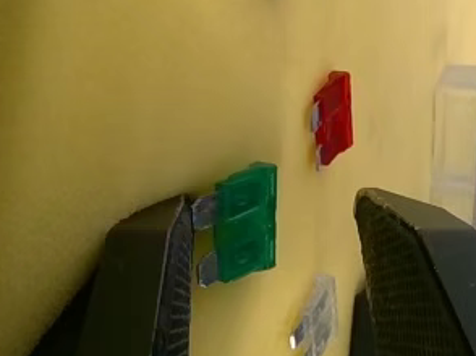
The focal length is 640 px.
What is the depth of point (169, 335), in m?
0.07
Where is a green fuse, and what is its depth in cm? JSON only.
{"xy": [245, 222], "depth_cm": 10.3}
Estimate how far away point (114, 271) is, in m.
0.07
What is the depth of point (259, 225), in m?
0.11
